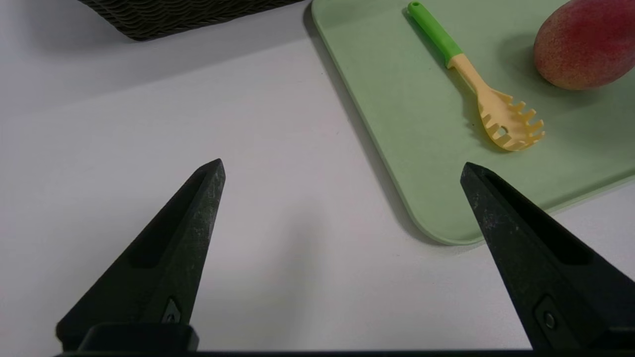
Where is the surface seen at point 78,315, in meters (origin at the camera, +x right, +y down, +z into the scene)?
(-0.047, 0.026, 0.062)

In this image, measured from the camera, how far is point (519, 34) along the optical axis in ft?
0.987

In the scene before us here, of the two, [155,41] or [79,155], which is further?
[155,41]

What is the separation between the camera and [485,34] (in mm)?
300

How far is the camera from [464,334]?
20.4 centimetres

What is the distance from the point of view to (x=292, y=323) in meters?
0.205

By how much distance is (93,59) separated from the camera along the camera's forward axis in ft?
0.942

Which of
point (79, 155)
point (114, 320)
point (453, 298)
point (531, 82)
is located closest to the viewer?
point (114, 320)

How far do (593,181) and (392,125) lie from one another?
0.523 feet

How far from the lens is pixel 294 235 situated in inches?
8.95

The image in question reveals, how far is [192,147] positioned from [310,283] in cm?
14.0

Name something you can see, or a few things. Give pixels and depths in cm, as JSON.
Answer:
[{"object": "green handle", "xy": [436, 33], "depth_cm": 28.3}]

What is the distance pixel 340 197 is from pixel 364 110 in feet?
0.256

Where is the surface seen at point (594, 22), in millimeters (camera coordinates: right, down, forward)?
(196, -112, 224)

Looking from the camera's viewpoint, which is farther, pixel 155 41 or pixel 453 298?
pixel 155 41

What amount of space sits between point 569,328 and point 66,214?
289 millimetres

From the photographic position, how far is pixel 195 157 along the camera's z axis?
250mm

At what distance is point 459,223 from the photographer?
0.229 metres
